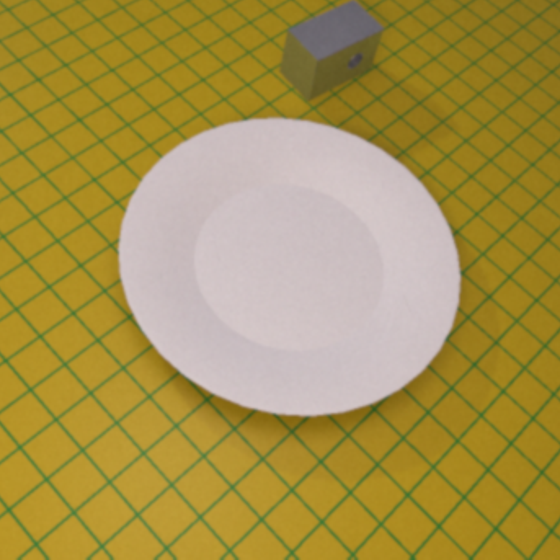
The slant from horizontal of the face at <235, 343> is 20°.
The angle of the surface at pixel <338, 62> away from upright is 0°.
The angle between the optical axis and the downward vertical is 31°.
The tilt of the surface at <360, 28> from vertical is 89°.
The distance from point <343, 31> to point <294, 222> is 155 millimeters.
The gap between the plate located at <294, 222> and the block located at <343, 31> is 37 millimeters.
